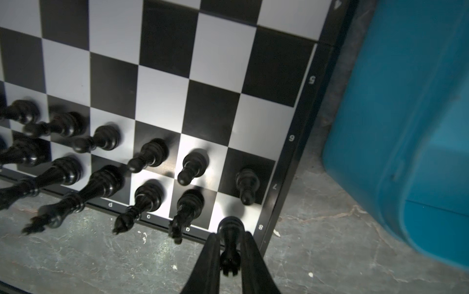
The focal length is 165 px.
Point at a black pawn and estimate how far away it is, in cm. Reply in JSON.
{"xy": [247, 183], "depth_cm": 9.8}
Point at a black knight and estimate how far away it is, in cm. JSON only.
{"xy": [187, 206], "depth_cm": 10.9}
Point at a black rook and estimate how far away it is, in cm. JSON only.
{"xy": [229, 256], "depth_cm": 8.2}
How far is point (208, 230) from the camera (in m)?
0.12
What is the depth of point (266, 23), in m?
0.09
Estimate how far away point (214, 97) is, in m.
0.10
